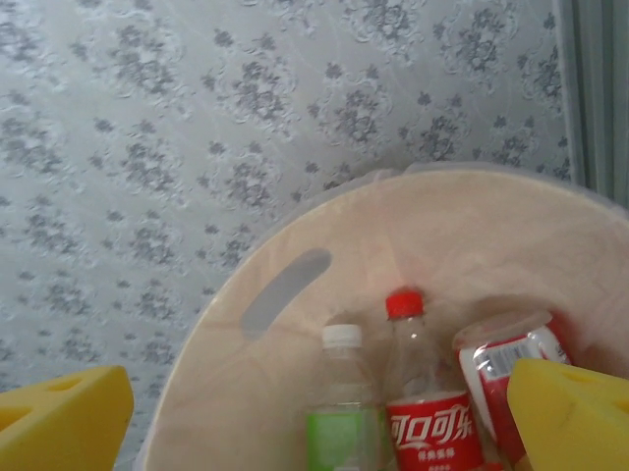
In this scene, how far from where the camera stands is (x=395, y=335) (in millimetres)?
315

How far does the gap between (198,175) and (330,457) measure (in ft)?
0.82

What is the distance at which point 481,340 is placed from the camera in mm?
248

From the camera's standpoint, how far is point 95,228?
352 mm

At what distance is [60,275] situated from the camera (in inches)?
14.82

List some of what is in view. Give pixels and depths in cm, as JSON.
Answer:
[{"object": "red-capped cola bottle", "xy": [419, 392], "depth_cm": 27.5}, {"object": "bin", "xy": [441, 245], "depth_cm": 27.3}, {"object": "green-labelled bottle", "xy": [344, 417], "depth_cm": 27.4}]

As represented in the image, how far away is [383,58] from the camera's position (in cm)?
30.6

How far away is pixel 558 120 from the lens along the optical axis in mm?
375

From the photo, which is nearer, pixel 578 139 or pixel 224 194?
pixel 224 194

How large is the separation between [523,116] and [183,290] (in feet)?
1.28

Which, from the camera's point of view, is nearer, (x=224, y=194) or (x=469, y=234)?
(x=469, y=234)

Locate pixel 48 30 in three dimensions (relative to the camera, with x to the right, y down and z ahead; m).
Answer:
(-0.179, -0.137, 0.254)

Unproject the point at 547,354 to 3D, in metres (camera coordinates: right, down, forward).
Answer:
(0.138, 0.071, 0.226)

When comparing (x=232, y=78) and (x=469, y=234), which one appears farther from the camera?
(x=232, y=78)

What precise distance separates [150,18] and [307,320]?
24.8 cm

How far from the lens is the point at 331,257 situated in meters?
0.29

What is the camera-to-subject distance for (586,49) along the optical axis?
1.040 ft

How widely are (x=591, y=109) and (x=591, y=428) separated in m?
0.38
